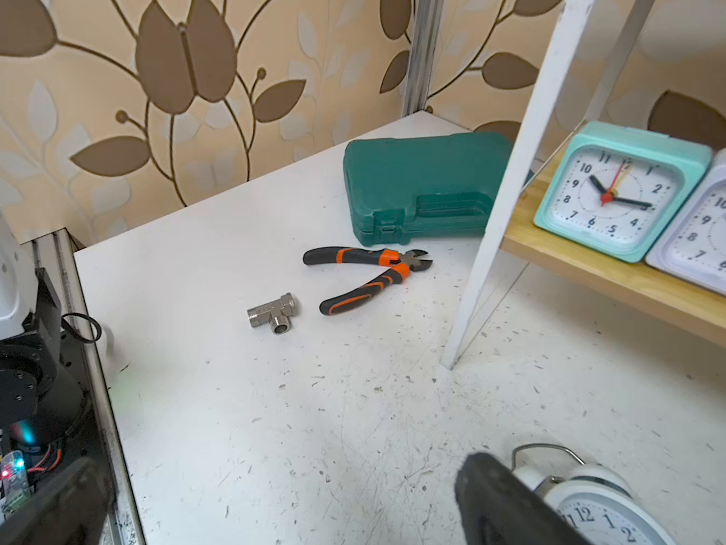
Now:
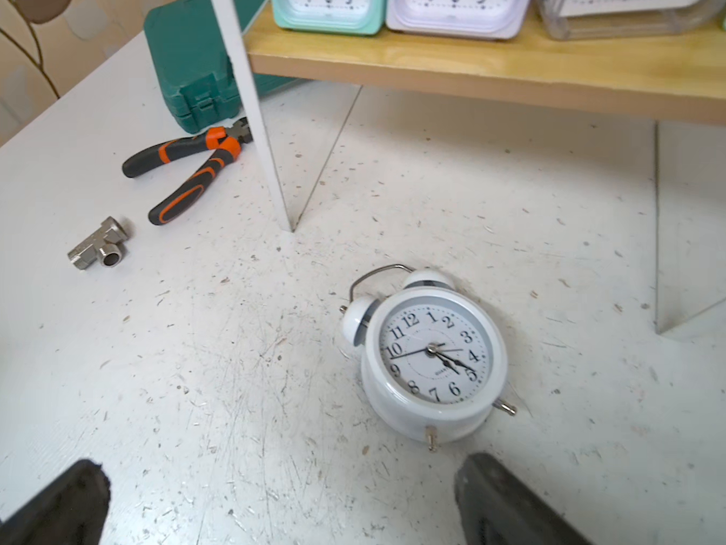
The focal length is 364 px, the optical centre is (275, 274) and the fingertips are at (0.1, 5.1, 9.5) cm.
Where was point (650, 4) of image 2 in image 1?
out of view
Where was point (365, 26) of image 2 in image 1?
[624, 254]
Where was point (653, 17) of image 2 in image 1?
out of view
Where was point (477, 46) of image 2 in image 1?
out of view
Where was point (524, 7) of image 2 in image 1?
out of view
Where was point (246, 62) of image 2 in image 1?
[499, 241]
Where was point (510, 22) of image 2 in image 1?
out of view
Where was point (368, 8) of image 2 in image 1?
[632, 243]
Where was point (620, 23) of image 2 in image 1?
out of view
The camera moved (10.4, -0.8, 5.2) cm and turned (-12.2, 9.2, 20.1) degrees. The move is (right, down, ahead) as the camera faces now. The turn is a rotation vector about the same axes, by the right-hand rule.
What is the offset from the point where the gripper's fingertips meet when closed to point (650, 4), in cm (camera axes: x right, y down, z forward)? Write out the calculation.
Same point in image 1: out of view, so can't triangulate
Estimated depth ≈ 13.9 cm
Right of the camera ≈ 14.4 cm
Down from the camera ≈ -9.7 cm
From the fingertips = (right, down, depth) − fingertips = (14.4, -9.7, 13.9) − (0.1, 5.1, 9.5) = (14.3, -14.8, 4.4) cm
Is that point where the fingertips would close? no
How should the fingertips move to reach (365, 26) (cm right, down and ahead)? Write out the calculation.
Same point in image 1: (624, 254)
Lens distortion: small
With the camera's turn undone = (624, 254) rotated by (12.2, -9.2, -20.1) degrees = (507, 79)
Shift in x = 507 − 365 = 142 px
Pixels from centre = 507 − 275 = 232 px
Depth = (focal length × move right − pixels from centre × move ahead) ÷ shift = (364 × 10.4 − 232 × 5.2) ÷ 142 = (3785.6 − 1206.4) ÷ 142 = 2579.2 ÷ 142 = 18.2 cm
Right of the camera ≈ 4.5 cm
Down from the camera ≈ -11.6 cm
From the fingertips = (right, down, depth) − fingertips = (4.5, -11.6, 18.2) − (0.1, 5.1, 9.5) = (4.4, -16.7, 8.7) cm
Is that point where the fingertips would close? no
